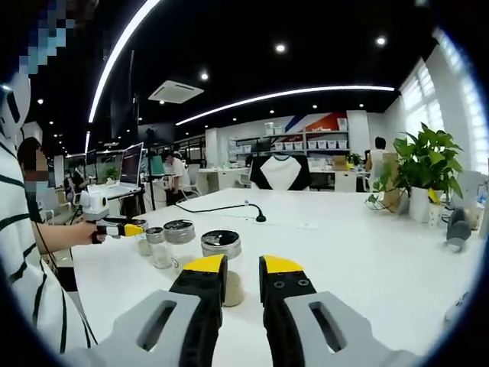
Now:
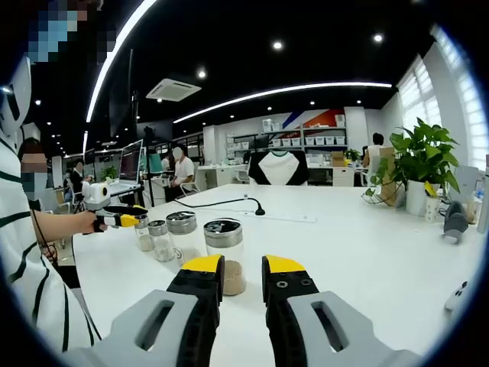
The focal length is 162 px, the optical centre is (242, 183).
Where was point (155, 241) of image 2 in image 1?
[153, 249]
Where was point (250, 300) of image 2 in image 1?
[248, 310]
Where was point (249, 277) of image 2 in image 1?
[247, 288]
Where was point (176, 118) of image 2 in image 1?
[178, 121]
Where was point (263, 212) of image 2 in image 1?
[264, 219]
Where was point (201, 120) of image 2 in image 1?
[203, 122]
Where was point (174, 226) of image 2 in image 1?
[171, 236]
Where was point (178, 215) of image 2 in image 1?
[175, 224]
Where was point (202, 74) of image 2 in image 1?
[205, 76]
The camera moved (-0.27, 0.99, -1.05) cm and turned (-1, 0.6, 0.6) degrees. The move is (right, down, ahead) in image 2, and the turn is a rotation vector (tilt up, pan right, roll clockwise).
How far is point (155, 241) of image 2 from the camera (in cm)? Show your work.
Same point in image 1: (153, 249)
Lens distortion: too large to triangulate
Depth ~ 29.5 cm
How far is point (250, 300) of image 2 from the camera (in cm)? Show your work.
Same point in image 1: (248, 310)
Lens distortion: too large to triangulate
Depth ~ 20.1 cm
